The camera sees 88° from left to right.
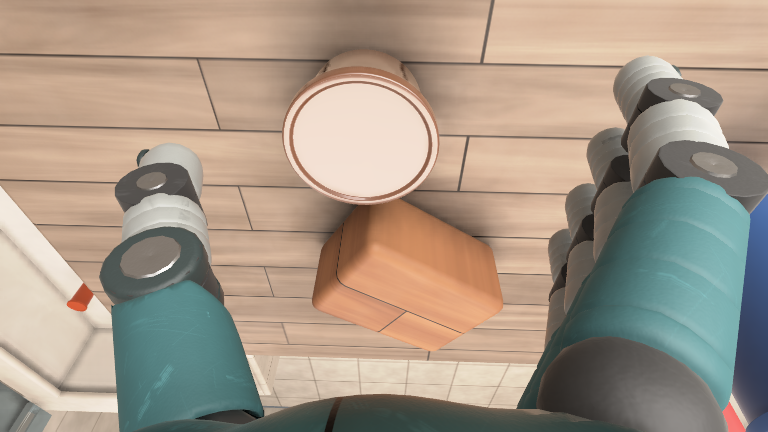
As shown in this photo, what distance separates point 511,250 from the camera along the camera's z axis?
16.76 inches

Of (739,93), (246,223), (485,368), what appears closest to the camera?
(739,93)

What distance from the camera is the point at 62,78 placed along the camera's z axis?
0.997ft

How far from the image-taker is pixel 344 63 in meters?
0.259

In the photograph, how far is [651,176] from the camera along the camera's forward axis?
0.247 ft

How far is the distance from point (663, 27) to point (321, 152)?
24.1 centimetres

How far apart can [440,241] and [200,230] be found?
273 millimetres

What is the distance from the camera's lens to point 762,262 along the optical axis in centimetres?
25.8

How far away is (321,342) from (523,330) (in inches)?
11.03

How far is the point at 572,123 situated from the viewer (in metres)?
0.318

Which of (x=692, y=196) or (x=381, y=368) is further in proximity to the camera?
(x=381, y=368)

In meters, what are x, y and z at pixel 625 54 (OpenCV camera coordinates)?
(0.167, -0.112, 0.279)

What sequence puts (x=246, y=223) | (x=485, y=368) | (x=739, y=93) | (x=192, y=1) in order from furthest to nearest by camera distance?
(x=485, y=368), (x=246, y=223), (x=739, y=93), (x=192, y=1)

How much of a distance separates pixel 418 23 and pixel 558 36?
9.5cm

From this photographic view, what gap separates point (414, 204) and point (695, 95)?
29.4 centimetres

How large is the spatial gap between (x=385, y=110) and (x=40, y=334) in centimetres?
244.7

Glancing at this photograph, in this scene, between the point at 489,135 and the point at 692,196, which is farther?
the point at 489,135

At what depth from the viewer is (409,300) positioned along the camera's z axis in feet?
1.167

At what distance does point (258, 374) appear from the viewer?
2061mm

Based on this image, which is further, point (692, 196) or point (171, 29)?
point (171, 29)

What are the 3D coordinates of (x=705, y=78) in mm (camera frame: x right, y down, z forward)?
(231, -99, 289)

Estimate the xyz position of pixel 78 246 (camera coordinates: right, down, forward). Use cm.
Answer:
(-33.6, 3.4, 44.3)

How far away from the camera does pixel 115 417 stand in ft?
9.059
